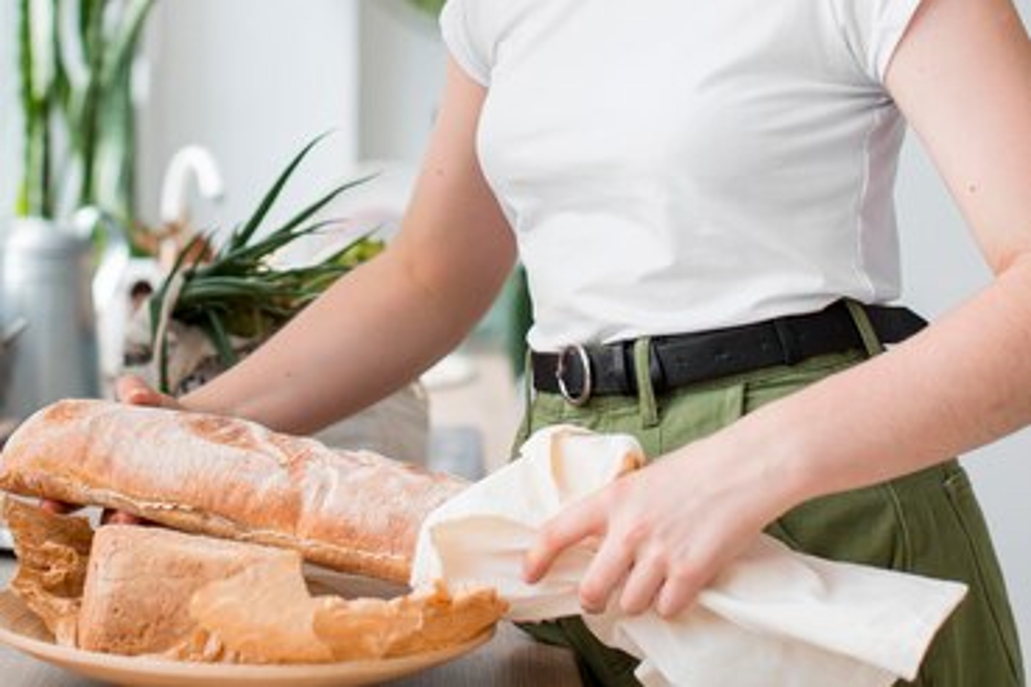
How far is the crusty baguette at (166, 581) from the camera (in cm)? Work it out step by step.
Edges: (88, 556), (276, 556)
Actual size ≈ 10.0 cm
Apparent size = 276 − 88 = 188 px
Focal length ≈ 2190 px
Depth = focal length × actual size / apparent size = 2190 × 10.0 / 188 = 116.5 cm
